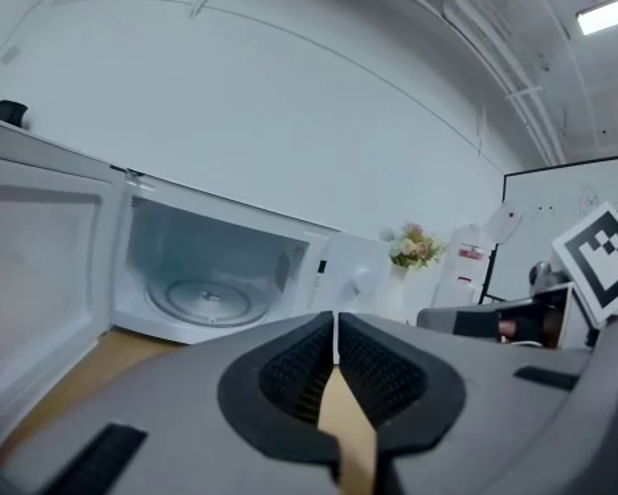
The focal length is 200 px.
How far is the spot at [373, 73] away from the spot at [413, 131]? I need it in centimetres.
52.4 centimetres
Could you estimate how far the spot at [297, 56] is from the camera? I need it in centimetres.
88.9 centimetres
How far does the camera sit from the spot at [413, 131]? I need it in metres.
1.188 metres
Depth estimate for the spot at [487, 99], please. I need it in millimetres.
1413 millimetres
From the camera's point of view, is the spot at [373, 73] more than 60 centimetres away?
yes
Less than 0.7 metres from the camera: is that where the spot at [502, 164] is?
no
